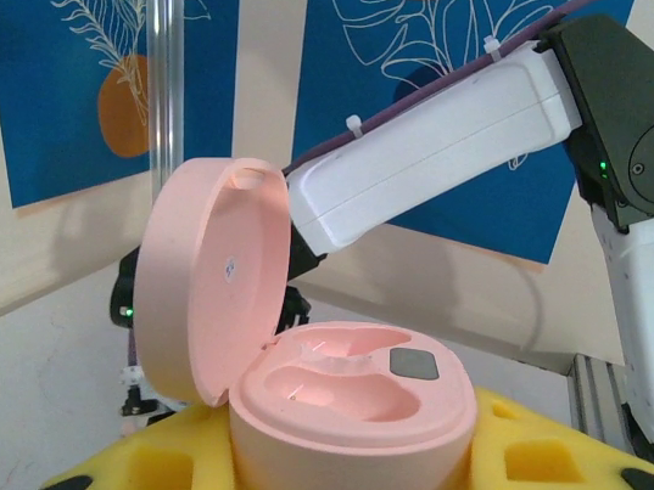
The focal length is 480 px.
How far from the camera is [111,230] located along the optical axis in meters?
0.80

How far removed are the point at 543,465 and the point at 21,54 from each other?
71.1cm

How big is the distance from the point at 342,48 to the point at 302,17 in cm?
7.6

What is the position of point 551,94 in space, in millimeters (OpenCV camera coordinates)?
(122, -82, 254)

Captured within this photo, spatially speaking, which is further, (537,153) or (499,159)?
(537,153)

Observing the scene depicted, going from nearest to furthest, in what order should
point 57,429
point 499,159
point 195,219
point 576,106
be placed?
point 195,219, point 576,106, point 499,159, point 57,429

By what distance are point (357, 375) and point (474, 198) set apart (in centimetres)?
64.7

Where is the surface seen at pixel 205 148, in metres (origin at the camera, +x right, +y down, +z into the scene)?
(-0.210, -0.167, 0.838)

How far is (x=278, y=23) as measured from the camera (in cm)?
71.7

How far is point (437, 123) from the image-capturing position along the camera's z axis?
275 millimetres

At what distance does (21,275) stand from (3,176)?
0.456ft

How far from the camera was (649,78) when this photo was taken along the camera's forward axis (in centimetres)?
23.2

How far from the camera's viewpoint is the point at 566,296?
67.7 cm

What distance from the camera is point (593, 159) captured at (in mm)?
268

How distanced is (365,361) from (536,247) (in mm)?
658

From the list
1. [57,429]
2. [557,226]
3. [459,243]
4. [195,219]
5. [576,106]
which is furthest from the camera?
[459,243]

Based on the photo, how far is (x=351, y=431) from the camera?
61 millimetres

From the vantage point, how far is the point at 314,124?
74.6cm

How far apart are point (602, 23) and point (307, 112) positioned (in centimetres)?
55.1

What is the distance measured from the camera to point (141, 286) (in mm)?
64

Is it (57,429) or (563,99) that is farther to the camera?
(57,429)

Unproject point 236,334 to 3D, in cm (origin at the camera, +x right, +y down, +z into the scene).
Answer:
(-1.6, 1.6, 8.7)

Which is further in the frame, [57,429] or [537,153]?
[537,153]
